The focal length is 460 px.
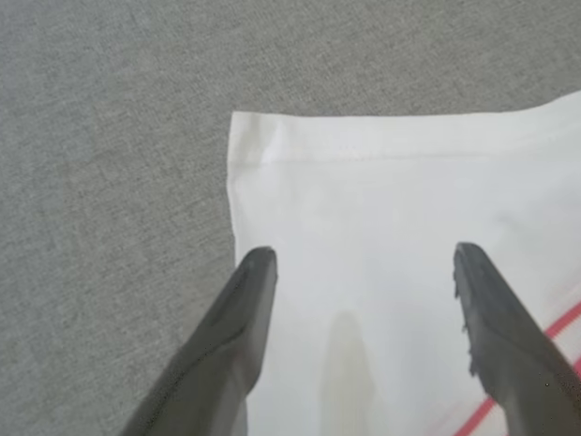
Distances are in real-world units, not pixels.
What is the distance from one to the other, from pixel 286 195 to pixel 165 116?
0.052m

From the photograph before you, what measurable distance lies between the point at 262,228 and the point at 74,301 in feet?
0.201

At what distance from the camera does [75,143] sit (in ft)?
0.550

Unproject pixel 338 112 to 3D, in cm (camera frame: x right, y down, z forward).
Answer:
(1.7, -3.8, 16.4)

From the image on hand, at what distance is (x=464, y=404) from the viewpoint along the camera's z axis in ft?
0.439

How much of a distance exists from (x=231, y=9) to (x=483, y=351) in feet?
0.517

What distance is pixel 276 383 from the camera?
0.140m

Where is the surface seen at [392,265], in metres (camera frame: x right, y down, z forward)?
(0.032, 0.015, 0.144)

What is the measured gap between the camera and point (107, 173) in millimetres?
163

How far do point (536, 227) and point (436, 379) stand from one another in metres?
0.060

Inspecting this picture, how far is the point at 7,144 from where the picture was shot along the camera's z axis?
170 millimetres

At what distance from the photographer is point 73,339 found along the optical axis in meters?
0.148

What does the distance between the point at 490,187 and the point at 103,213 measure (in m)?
0.129

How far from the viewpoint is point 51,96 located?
0.175 meters

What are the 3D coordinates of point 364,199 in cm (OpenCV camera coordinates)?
(2.5, -0.6, 15.1)

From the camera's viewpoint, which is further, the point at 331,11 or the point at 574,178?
the point at 331,11

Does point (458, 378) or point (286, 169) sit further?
point (286, 169)

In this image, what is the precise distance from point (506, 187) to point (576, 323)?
1.96 inches

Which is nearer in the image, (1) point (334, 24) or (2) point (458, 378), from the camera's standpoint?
(2) point (458, 378)

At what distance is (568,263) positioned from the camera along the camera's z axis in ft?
0.453

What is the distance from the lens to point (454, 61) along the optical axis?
0.167 m
